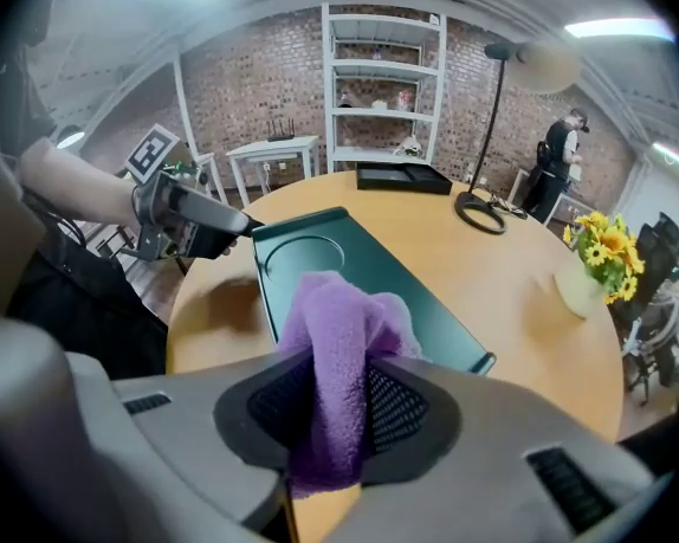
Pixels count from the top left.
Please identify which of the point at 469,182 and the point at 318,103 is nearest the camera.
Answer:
point at 318,103
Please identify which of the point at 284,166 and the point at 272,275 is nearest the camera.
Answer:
point at 272,275
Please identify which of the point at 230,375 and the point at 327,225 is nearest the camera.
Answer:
point at 230,375
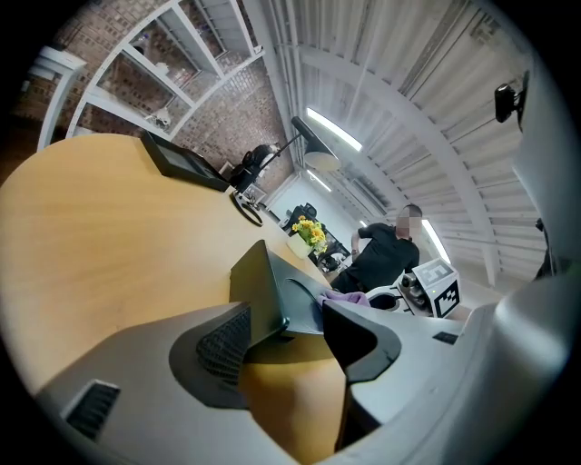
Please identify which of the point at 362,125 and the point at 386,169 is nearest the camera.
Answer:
point at 362,125
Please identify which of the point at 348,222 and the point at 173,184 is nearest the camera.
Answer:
point at 173,184
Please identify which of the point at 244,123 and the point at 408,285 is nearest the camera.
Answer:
point at 408,285
